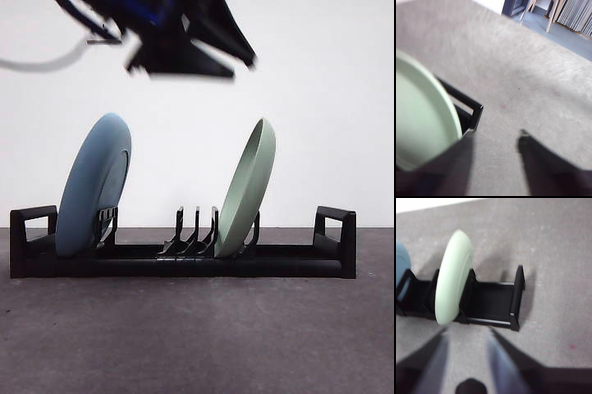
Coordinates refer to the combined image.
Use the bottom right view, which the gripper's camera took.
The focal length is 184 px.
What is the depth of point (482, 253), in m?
0.552
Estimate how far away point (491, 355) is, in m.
0.089
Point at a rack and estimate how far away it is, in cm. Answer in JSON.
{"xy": [496, 300], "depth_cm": 44.5}
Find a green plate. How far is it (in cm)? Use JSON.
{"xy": [453, 277], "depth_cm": 30.7}
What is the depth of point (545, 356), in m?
0.352
